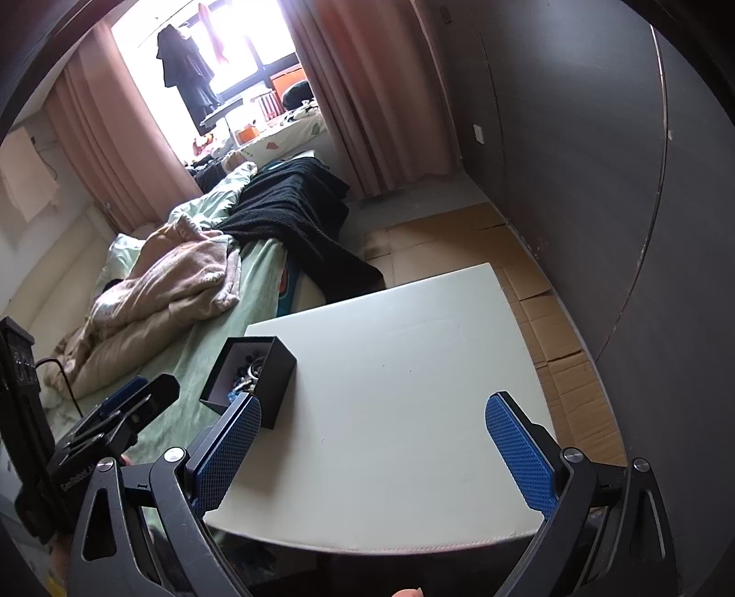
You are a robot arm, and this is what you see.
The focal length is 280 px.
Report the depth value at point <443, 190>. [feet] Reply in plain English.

5 feet or so.

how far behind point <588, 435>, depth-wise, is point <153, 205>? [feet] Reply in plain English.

Depth difference is 3 feet.

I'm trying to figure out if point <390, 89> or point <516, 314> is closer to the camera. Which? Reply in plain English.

Pretty sure it's point <516, 314>.

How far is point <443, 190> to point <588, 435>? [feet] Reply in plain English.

5 feet

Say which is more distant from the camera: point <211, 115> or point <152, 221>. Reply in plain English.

I'd go with point <152, 221>.

